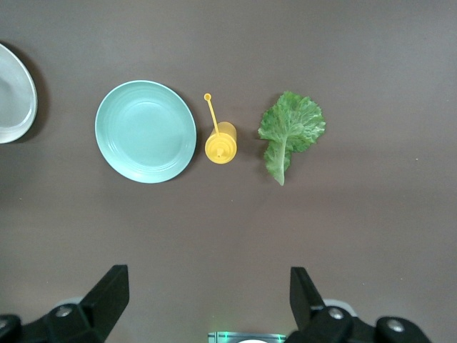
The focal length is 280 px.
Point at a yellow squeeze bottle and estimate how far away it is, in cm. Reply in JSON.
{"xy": [221, 143], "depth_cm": 40.5}
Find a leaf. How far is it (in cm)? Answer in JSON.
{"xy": [293, 125], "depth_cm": 52.1}
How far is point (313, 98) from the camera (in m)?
0.523
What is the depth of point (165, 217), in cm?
61.0
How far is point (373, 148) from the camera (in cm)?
54.5
